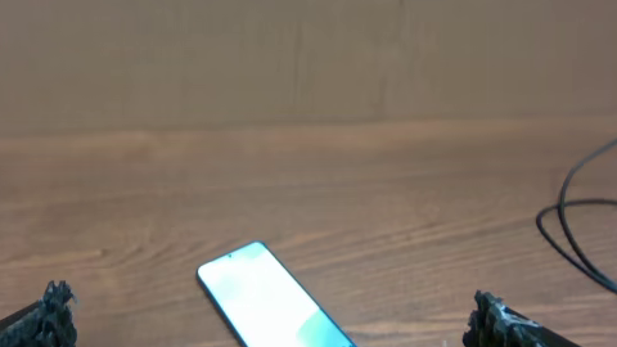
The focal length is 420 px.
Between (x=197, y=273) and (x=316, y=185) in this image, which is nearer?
(x=197, y=273)

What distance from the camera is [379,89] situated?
67.5 cm

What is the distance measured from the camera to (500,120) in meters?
0.73

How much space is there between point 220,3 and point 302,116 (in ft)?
0.69

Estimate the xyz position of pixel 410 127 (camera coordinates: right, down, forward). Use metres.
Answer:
(0.163, -0.073, 0.687)

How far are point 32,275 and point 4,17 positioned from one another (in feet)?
1.12

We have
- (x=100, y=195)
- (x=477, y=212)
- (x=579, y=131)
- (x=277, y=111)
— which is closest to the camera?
(x=100, y=195)

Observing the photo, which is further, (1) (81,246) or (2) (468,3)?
(2) (468,3)

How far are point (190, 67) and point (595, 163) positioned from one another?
0.60 metres

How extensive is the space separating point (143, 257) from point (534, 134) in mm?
623

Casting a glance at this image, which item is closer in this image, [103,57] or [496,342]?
[496,342]

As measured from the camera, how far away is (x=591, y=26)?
2.299 ft

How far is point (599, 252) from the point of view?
1.561 ft

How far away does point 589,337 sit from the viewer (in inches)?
15.00

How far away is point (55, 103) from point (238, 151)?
268mm

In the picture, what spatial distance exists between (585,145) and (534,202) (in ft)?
0.71

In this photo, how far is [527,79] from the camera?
728 millimetres

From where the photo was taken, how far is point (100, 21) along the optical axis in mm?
523

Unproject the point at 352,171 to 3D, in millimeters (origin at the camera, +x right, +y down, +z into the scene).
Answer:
(58, -3, 569)

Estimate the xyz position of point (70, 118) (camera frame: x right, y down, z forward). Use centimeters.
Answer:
(-34.8, -8.0, 58.1)

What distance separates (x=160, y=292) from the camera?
374 mm

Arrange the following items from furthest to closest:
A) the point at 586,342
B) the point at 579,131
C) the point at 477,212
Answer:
the point at 579,131, the point at 477,212, the point at 586,342

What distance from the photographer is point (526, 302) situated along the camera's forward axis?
1.335 ft
